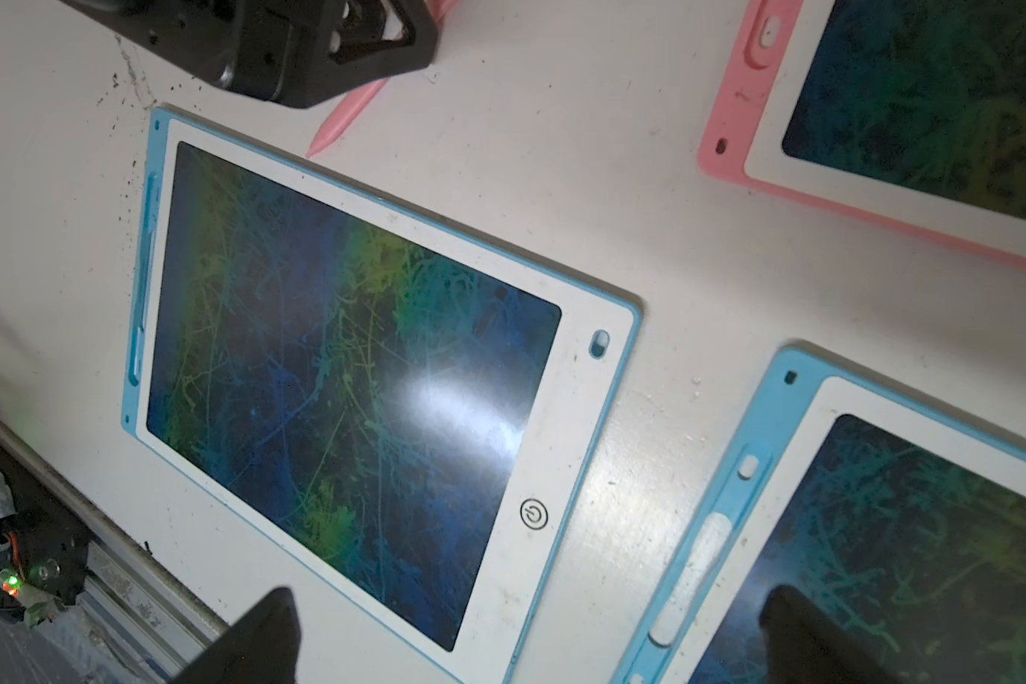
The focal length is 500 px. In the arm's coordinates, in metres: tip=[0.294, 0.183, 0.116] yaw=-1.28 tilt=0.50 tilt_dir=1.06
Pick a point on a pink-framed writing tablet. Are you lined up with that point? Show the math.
Pink-framed writing tablet: pixel (733, 98)
Going straight down, the gripper lands at: (620, 444)
Offset right in the picture ~ 0.034 m
Offset up in the picture ~ 0.117 m
Picture right, in the arm's axes = (cos(yaw), sin(yaw)) = (cos(-1.28), sin(-1.28)) = (0.287, -0.958)
Picture up, in the arm's axes = (-sin(yaw), cos(yaw)) = (0.958, 0.287)
Move = offset right * picture right + offset up * picture up = 0.034 * (0.287, -0.958) + 0.117 * (0.958, 0.287) = (0.122, 0.001) m
New position = tip + move = (0.294, 0.183) + (0.122, 0.001) = (0.416, 0.184) m
Distance to move = sqrt(0.122**2 + 0.001**2) = 0.122 m
Lined up (within 0.02 m)? 0.122 >= 0.02, so no
